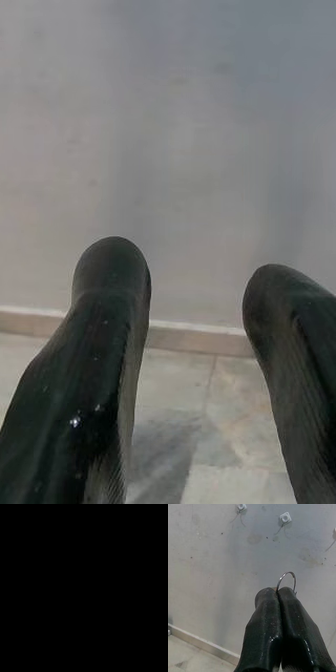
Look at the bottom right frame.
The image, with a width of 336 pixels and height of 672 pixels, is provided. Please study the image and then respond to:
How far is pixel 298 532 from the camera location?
63.1cm

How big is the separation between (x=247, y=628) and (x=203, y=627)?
1.025 m

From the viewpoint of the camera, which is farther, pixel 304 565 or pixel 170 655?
pixel 170 655

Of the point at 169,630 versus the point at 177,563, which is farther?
the point at 169,630

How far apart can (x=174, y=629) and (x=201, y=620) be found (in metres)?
0.278

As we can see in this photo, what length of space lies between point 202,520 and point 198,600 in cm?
48.4

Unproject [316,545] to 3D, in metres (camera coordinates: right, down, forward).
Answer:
(0.293, -0.194, 0.616)

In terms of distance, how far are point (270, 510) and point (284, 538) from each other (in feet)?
0.476

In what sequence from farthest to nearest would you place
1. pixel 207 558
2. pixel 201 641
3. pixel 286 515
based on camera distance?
pixel 201 641, pixel 207 558, pixel 286 515

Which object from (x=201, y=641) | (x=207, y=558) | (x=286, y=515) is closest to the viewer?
(x=286, y=515)

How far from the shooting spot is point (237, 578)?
2.691 feet

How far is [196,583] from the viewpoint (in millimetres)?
916

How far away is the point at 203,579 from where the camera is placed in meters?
0.894

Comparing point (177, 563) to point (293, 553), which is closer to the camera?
point (293, 553)

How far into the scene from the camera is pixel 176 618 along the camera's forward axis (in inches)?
42.13

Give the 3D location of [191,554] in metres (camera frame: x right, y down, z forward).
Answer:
(-0.360, -0.203, 0.880)

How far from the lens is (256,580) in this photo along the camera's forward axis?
0.779m

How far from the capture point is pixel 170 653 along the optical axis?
3.273 ft

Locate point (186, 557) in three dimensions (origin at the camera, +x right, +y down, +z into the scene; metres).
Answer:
(-0.400, -0.189, 0.896)

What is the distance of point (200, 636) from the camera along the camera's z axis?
1.045 m

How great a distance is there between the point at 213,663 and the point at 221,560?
68.6 cm

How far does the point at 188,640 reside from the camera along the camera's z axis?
3.563ft

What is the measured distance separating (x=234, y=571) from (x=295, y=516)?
0.421 m
